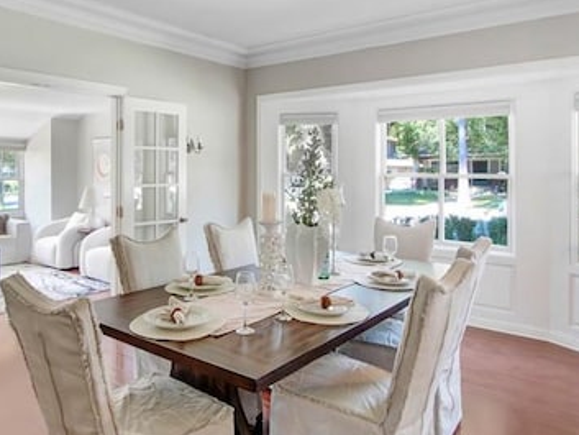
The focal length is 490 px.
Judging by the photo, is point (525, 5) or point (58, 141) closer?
point (525, 5)

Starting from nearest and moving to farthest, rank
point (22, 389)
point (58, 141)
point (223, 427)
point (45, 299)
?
point (45, 299) → point (223, 427) → point (22, 389) → point (58, 141)

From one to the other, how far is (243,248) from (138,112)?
1.75 m

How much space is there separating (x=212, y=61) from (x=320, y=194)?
3029mm

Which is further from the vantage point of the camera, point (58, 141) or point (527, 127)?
point (58, 141)

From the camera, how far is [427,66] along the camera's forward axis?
4378mm

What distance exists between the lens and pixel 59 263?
680 centimetres

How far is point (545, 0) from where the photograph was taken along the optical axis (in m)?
3.83

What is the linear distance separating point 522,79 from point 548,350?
2193mm

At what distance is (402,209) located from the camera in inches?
201

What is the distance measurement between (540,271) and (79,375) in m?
4.04

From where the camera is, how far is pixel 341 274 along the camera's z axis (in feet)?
9.78

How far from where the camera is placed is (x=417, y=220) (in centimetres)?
505

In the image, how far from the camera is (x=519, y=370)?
3.69m

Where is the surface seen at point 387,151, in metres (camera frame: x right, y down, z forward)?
(0.98, -0.68, 5.14)

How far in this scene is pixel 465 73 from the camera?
4.22 meters

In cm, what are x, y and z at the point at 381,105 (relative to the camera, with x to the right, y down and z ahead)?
(90, -113, 504)

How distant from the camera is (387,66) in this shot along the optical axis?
457 cm

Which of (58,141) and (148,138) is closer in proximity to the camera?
(148,138)

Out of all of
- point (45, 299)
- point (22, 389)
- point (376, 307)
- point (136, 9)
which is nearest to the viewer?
point (45, 299)

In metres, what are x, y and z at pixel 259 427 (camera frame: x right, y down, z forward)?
(-0.16, 1.03, 2.44)

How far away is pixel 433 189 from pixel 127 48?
3.18 meters

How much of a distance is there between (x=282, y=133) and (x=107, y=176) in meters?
3.71
